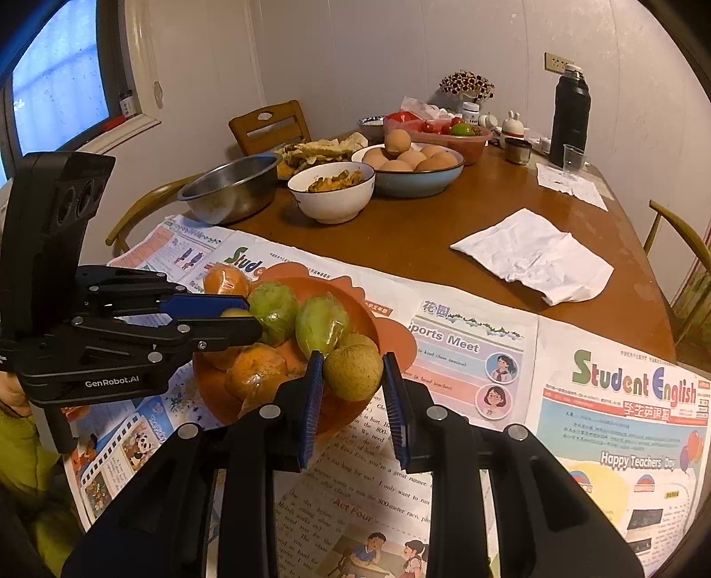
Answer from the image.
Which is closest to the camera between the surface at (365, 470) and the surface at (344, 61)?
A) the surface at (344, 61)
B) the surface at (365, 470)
B
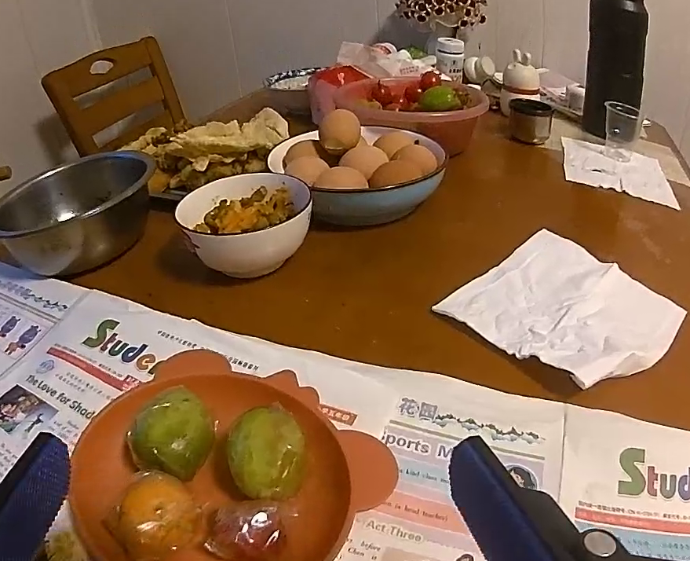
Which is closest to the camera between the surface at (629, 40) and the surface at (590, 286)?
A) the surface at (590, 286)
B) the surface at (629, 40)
A
